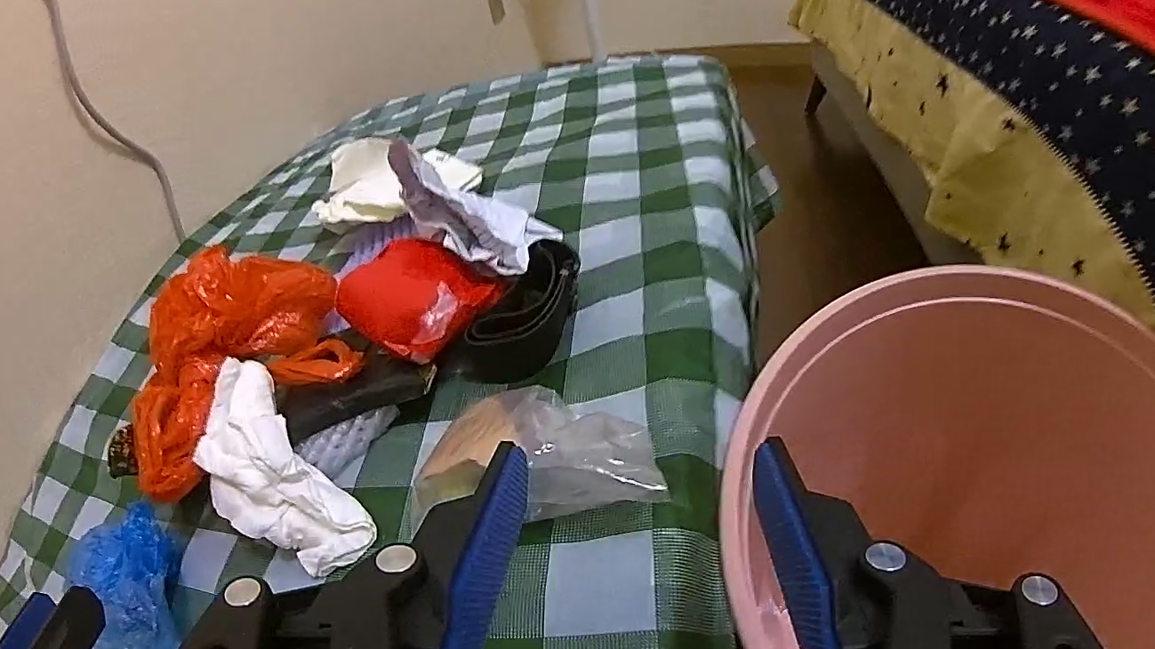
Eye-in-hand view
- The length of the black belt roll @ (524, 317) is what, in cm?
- 6.8 cm
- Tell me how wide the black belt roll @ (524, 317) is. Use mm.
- 31 mm
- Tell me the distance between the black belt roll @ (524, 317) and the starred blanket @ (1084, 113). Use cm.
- 33.9 cm
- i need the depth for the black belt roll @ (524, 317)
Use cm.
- 21.5 cm
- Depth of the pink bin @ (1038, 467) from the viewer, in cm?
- 24.9 cm
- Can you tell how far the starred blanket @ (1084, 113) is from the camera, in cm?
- 22.9 cm
